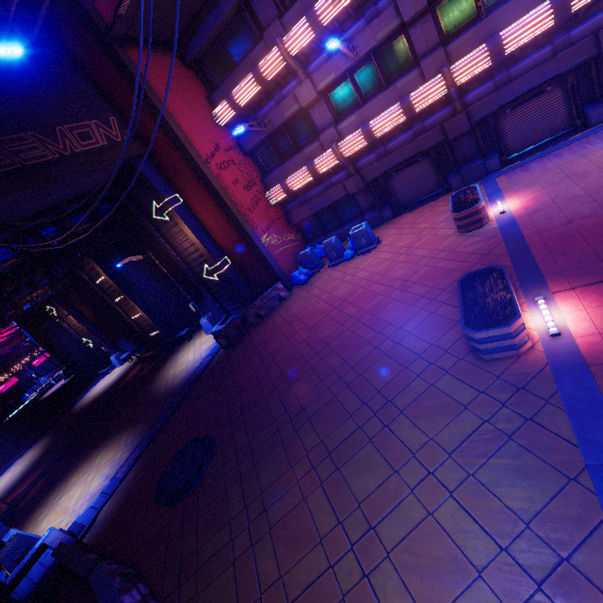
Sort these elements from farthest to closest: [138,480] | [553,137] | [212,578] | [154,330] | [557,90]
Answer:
[154,330] > [553,137] > [557,90] > [138,480] > [212,578]

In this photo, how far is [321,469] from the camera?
640cm

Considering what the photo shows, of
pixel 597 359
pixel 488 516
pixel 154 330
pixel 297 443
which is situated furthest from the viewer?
pixel 154 330

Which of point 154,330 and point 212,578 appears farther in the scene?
point 154,330

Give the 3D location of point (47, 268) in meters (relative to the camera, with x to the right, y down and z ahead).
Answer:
(-11.78, -1.51, 13.99)

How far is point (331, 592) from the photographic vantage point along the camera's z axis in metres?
4.60

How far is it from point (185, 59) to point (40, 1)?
5.80 m

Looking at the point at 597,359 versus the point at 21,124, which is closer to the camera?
the point at 597,359

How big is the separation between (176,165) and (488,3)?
13.9 meters

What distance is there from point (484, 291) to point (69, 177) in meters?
13.9

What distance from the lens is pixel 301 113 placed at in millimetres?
15070

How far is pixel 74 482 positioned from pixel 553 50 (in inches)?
992

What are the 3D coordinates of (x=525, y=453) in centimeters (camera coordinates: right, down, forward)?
(341, 232, 459)

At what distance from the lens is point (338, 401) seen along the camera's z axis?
7703 millimetres

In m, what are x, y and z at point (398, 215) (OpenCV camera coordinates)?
(5.16, -4.61, 16.11)

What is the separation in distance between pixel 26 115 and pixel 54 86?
6.98ft

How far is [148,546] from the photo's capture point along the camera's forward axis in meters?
7.48

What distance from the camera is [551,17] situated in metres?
9.95

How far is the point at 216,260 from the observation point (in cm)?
1580

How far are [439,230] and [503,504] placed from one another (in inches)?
395

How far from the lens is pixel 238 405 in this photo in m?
10.2

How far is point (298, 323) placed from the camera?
1265 cm

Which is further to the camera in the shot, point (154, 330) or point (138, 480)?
point (154, 330)
